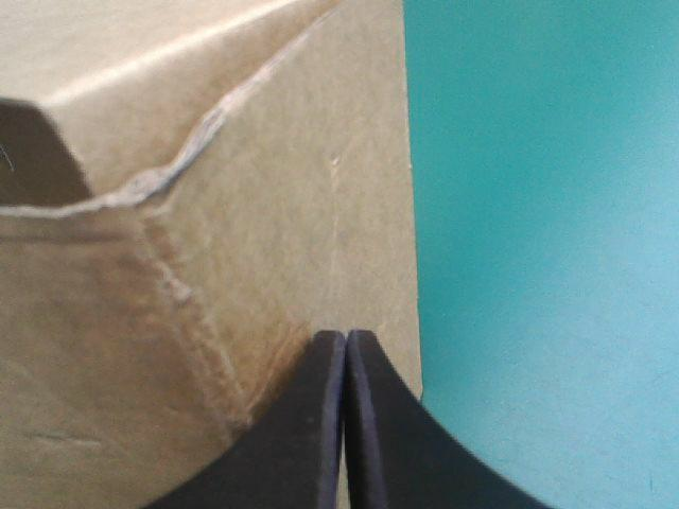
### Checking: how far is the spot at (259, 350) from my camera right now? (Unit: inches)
3.9 in

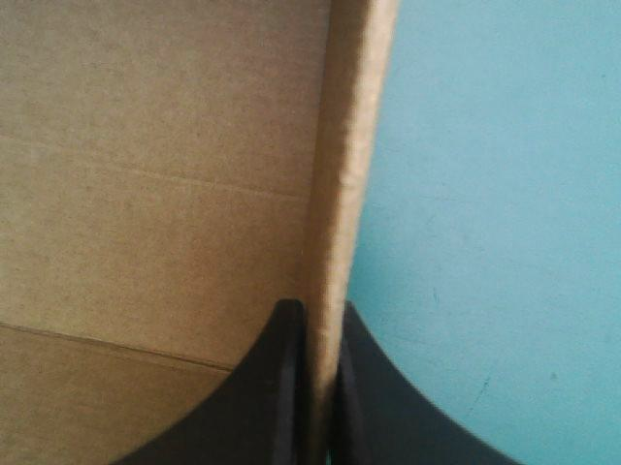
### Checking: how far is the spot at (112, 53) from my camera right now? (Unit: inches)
7.0 in

